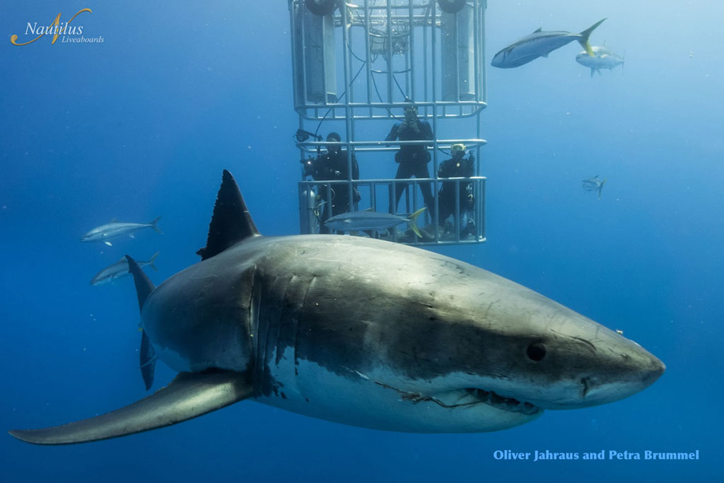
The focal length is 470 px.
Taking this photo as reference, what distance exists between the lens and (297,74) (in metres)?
7.34

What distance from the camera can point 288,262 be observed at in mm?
2555

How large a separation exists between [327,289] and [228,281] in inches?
30.5

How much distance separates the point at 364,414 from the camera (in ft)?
6.98

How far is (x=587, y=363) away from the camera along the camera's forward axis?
1535 mm

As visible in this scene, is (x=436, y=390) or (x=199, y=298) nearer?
(x=436, y=390)

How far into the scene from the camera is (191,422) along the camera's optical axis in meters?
14.9

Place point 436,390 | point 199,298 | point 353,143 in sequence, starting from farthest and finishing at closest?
point 353,143
point 199,298
point 436,390

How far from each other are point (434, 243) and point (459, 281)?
14.5 feet

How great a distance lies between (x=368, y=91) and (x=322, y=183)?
54.8 inches

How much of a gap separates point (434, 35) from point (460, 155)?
5.71 feet

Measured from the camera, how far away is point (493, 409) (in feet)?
5.95

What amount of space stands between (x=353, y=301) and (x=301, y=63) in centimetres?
593

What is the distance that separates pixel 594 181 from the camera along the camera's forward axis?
446 inches

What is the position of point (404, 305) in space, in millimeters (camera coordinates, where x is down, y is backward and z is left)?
(266, -1958, -174)

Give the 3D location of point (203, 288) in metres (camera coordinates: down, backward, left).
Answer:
(0.29, -2.87, 0.96)

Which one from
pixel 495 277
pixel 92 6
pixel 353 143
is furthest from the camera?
pixel 92 6

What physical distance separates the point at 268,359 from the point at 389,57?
4.99 metres

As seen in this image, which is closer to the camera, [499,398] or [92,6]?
[499,398]

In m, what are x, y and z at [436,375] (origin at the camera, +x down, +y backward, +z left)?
(0.51, -1.80, -0.28)

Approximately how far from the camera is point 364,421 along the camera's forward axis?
86.7 inches

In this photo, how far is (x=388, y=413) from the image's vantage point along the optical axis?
79.5 inches
